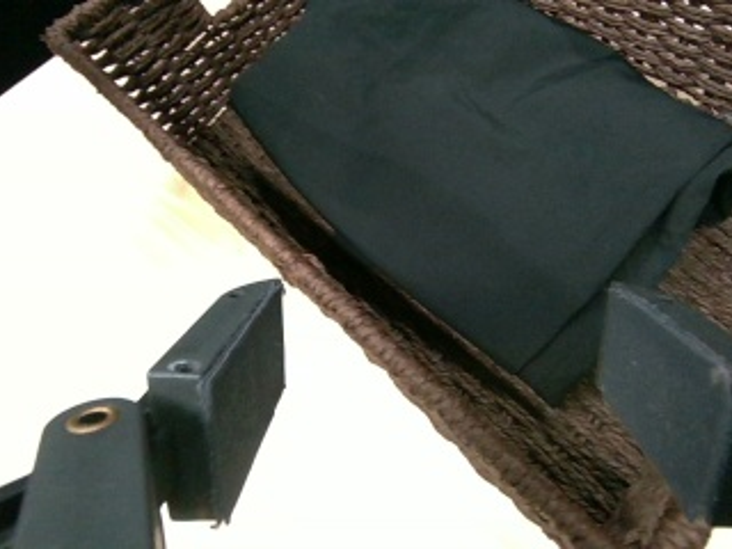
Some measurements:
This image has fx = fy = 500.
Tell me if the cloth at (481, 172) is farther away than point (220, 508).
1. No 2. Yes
2
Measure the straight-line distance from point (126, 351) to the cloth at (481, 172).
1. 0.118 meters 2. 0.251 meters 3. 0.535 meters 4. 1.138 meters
2
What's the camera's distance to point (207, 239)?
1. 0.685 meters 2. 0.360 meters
2
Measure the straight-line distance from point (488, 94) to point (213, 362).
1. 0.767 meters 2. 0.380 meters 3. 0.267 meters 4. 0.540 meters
3
